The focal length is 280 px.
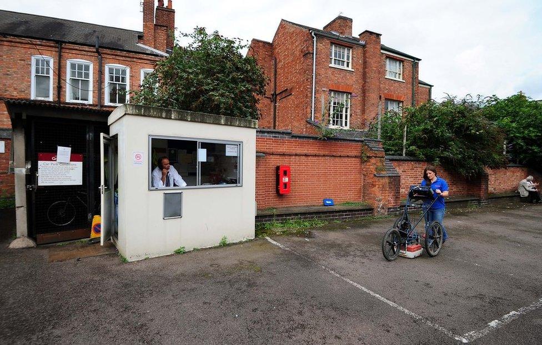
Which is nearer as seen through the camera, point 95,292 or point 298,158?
point 95,292

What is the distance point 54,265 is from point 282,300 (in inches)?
165

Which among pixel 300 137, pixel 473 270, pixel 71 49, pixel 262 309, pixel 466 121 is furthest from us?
pixel 71 49

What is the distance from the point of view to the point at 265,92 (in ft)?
35.1

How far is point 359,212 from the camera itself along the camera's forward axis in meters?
9.24

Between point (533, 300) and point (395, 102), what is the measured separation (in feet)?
58.0

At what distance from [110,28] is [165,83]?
13.0 meters

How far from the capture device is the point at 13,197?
12492 mm

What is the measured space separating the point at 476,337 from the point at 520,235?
22.1 feet

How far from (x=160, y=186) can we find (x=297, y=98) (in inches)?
512

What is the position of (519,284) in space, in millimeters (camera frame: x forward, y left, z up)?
(4574, -4067, -1822)

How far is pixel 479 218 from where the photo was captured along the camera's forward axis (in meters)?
10.2

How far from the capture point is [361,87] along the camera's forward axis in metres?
17.7

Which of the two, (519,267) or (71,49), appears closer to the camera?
(519,267)

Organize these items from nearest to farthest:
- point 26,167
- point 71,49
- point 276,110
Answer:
point 26,167, point 71,49, point 276,110

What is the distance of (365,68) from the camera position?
1764 centimetres

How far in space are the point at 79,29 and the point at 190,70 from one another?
44.1 feet

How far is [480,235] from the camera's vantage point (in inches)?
304

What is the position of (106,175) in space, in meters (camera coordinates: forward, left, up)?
(6.85, 4.03, -0.06)

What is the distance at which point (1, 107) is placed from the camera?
1341 centimetres

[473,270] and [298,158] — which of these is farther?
[298,158]

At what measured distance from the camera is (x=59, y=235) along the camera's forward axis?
20.9ft

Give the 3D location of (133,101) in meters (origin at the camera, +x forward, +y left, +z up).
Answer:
(10.70, 5.26, 2.71)
